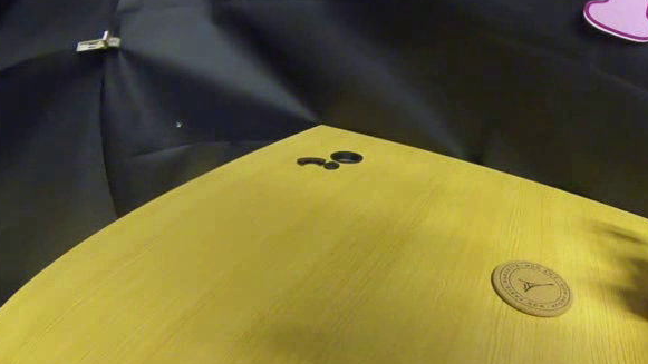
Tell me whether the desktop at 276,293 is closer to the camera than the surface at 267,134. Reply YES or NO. YES
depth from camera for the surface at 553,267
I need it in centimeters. 32
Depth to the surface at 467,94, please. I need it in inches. 21
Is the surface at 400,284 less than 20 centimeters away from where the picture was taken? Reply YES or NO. NO
